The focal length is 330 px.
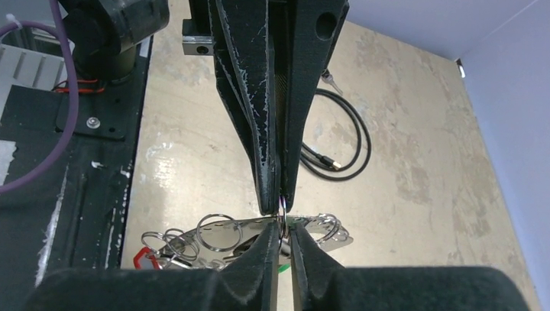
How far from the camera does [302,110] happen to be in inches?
5.21

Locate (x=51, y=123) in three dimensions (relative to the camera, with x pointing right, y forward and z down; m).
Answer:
(-0.241, 0.366, -0.035)

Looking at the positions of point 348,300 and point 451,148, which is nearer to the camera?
point 348,300

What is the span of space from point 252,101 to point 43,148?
1.060 feet

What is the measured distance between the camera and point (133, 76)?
1.402 feet

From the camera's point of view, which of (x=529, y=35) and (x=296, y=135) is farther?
(x=529, y=35)

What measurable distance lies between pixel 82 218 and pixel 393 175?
456 millimetres

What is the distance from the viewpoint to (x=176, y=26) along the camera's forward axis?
0.50m

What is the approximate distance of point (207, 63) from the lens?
49.5 cm

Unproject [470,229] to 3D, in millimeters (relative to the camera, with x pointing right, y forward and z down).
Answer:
(359, 587, 136)

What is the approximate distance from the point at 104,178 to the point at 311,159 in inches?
10.72

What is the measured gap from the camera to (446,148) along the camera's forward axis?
0.66 meters

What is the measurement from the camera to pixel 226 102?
0.579 feet

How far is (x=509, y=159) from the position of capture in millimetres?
700

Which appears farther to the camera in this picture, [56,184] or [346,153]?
[346,153]

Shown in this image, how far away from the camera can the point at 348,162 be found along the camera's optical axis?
529 millimetres

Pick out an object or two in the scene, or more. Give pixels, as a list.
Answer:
- small wire ring (283, 210)
- keyring (228, 234)

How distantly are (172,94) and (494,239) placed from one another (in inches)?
24.49
